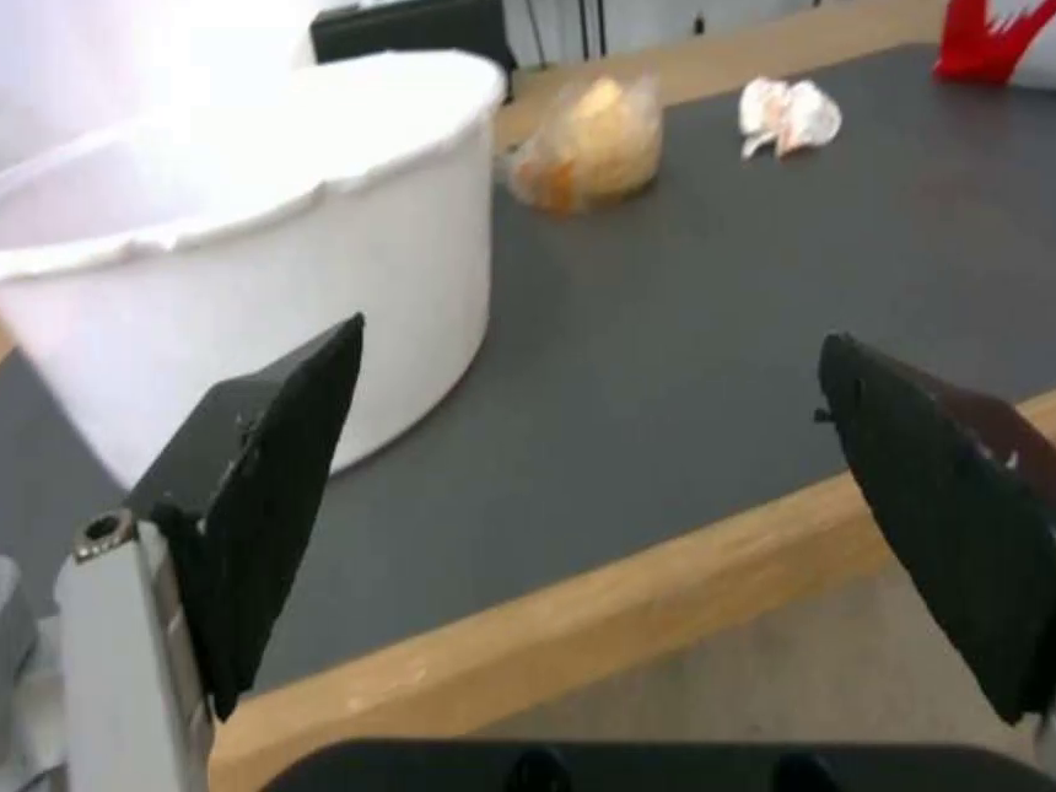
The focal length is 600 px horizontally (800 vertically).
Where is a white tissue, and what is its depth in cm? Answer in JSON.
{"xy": [791, 116], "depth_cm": 42.1}
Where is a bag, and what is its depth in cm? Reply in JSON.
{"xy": [1036, 17], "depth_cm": 41.2}
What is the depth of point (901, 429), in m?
0.099
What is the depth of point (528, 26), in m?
3.066
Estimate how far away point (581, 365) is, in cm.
27.0
